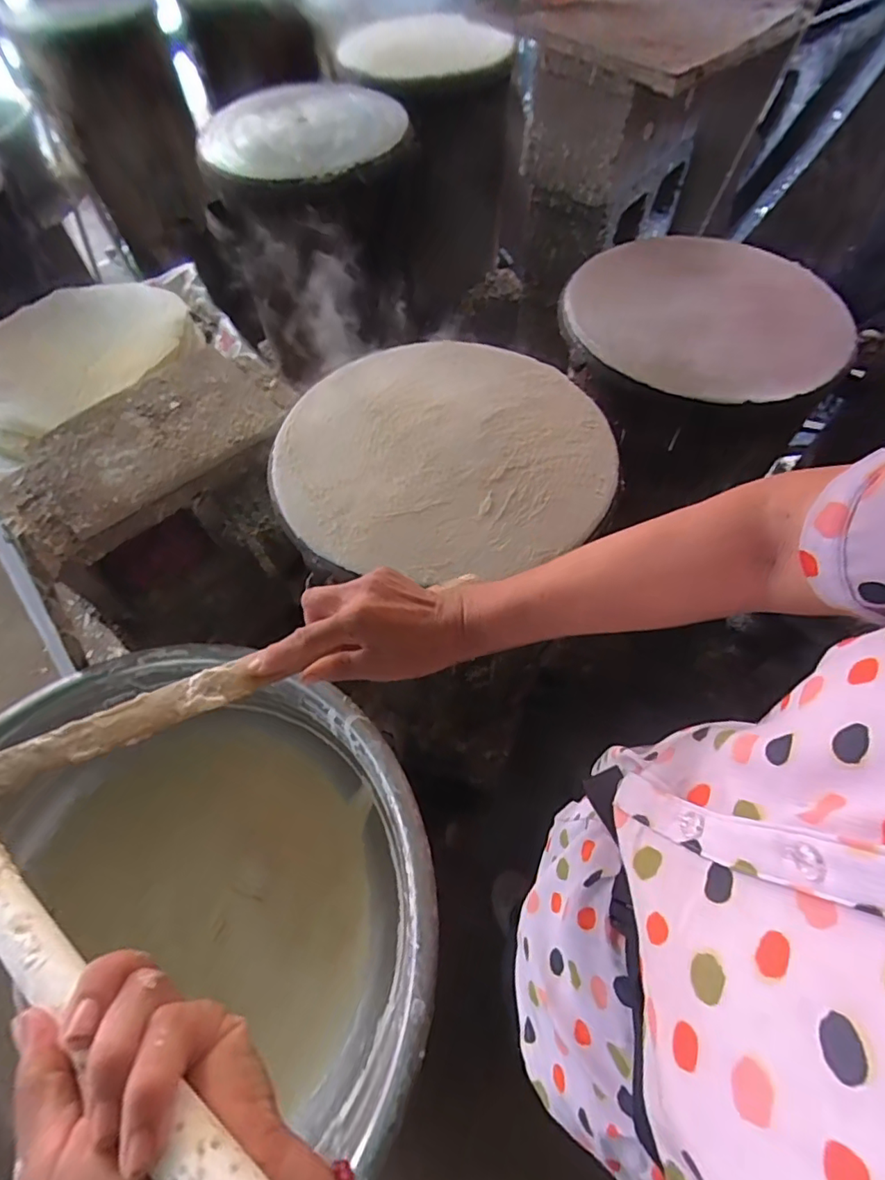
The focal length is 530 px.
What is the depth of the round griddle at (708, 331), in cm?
75.1
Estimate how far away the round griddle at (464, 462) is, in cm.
59.5
